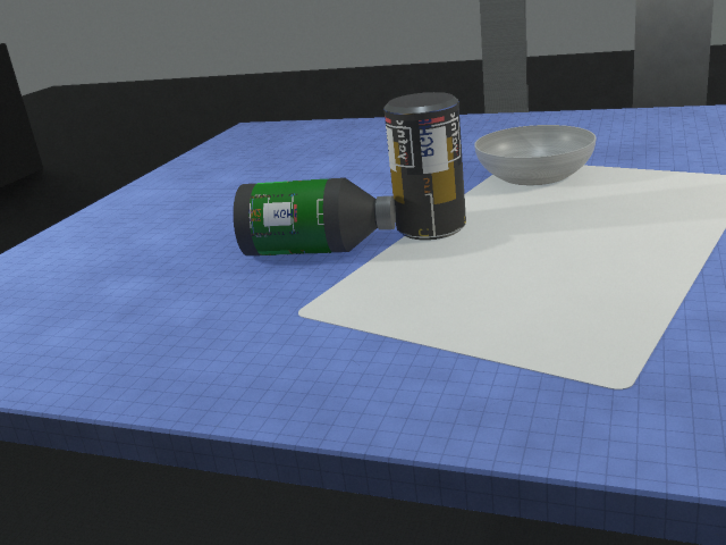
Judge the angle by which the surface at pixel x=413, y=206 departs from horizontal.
90 deg
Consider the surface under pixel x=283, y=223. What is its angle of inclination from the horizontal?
77 deg
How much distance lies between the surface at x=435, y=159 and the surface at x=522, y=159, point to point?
14 centimeters
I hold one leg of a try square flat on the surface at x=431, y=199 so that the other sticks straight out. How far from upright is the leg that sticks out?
90 deg
